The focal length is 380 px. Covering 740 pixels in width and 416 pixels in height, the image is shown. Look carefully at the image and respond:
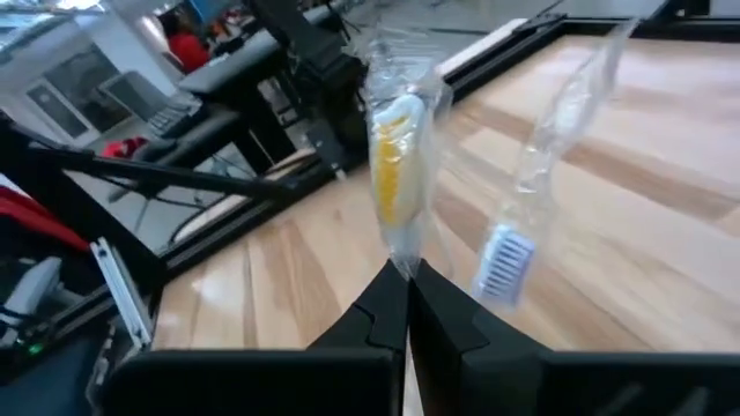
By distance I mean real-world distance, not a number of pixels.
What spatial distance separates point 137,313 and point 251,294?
162 millimetres

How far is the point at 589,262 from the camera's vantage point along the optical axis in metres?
0.278

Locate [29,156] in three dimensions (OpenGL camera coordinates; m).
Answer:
(-0.387, 0.060, -0.423)

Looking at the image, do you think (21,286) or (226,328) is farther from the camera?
(21,286)

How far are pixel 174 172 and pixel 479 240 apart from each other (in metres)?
0.394

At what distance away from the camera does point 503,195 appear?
1.226 ft

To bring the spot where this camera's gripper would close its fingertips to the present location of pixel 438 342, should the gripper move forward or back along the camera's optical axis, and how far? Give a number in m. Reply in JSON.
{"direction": "back", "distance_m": 0.039}

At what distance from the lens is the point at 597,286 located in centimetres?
26.2

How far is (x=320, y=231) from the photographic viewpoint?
473 millimetres

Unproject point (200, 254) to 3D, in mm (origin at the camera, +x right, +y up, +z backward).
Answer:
(-250, -67, -551)

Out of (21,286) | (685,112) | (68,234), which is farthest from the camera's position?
(68,234)

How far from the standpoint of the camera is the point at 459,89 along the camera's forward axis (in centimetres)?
57.2

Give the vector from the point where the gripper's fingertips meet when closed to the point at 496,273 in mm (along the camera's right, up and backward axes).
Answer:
(28, -1, -7)

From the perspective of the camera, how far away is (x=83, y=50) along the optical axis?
159.35 inches

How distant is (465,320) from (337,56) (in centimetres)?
47.5

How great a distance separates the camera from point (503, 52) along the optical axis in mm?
608

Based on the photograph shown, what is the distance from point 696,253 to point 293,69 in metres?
0.462

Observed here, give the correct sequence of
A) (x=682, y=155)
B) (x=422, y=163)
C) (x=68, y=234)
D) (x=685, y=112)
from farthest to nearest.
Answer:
(x=68, y=234) > (x=685, y=112) > (x=682, y=155) > (x=422, y=163)

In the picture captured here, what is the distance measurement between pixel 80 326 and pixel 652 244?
695mm

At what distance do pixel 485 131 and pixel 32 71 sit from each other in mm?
5304

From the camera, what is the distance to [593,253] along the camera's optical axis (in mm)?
282

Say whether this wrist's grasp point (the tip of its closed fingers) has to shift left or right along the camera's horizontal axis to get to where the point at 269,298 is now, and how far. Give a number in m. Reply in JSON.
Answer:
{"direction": "left", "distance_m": 0.122}

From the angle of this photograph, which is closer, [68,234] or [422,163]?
[422,163]

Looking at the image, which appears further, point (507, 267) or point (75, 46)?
point (75, 46)

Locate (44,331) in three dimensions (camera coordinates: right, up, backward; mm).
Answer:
(-494, -184, -564)

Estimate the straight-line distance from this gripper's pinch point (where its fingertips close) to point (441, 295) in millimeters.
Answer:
30

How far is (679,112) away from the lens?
0.352 metres
